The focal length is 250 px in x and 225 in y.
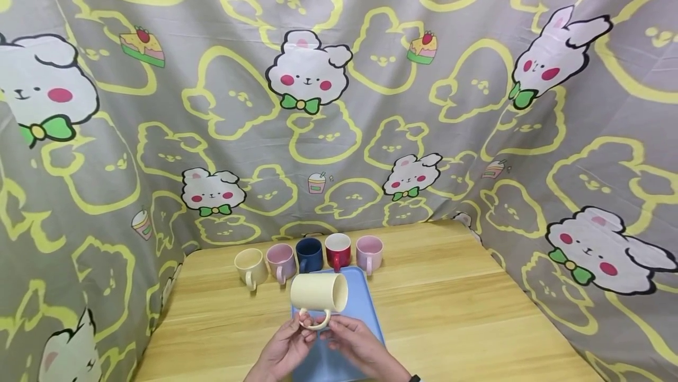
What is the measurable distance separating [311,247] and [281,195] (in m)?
0.20

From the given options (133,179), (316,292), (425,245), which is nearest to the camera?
(316,292)

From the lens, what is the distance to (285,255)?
0.74 meters

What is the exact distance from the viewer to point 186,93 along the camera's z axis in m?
0.55

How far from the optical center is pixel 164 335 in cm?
62.3

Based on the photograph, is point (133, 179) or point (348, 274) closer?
point (133, 179)

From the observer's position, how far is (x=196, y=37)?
51.0 centimetres

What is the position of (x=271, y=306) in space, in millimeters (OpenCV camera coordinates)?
(-170, 357, 690)

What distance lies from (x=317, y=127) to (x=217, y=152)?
0.27m

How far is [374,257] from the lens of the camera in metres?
0.72

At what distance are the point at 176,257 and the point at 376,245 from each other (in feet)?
2.00

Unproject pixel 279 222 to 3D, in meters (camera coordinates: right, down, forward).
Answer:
(-0.176, 0.119, 0.829)

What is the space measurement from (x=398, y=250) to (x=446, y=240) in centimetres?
18.2

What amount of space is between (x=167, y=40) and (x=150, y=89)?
4.89 inches

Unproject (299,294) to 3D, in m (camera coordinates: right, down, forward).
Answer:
(-0.066, 0.228, 0.491)

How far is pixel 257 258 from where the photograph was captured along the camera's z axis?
710mm

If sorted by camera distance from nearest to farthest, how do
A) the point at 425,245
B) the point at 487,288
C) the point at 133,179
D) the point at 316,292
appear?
the point at 316,292, the point at 133,179, the point at 487,288, the point at 425,245

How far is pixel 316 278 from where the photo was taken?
0.49 metres

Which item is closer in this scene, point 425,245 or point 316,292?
point 316,292

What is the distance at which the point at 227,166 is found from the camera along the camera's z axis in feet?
2.23

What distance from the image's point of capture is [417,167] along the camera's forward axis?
2.626 ft

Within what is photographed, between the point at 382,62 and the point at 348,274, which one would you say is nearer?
the point at 382,62

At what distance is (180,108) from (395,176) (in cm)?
62.7
